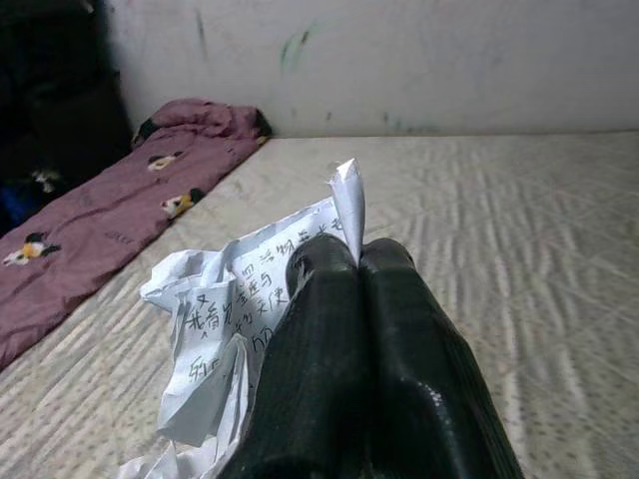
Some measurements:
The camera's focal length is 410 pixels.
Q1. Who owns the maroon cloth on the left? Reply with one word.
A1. Unknown

Q2. Tell me if pixel (541,46) is beyond 2100mm from the camera. Answer yes or no.
A2. No

Q3. Identify whichever of pixel (138,379) and the crumpled paper at (215,329) lies farther from the camera. Answer in a sentence.
A3. Looking at pixel (138,379) and the crumpled paper at (215,329), the one further back is pixel (138,379).

Q4. Next, the distance between pixel (98,395) and the crumpled paper at (215,329). Tell me briefly.
A4. Pixel (98,395) and the crumpled paper at (215,329) are 558mm apart.

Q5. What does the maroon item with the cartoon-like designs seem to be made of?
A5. Fabric

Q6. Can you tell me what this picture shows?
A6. Two dark gripper fingers hold a crumpled white sheet with handwriting on it above a pale patterned surface, with a maroon cloth to the left and a marked, light-coloured wall behind.

